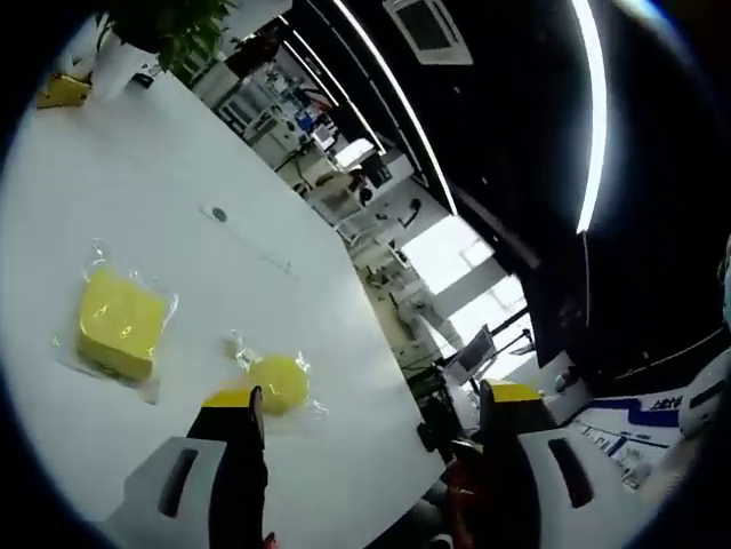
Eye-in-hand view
camera-to-surface at [286, 278] distance ... 0.53 metres
the surface at [486, 316]-the surface at [347, 419] closer to camera ... The surface at [347, 419]
which farther the surface at [402, 169] vs the surface at [183, 149] ... The surface at [402, 169]
more distant: the surface at [433, 233] or the surface at [507, 181] ... The surface at [433, 233]
distance between the surface at [402, 169] and the surface at [286, 278] ... 7.14 metres
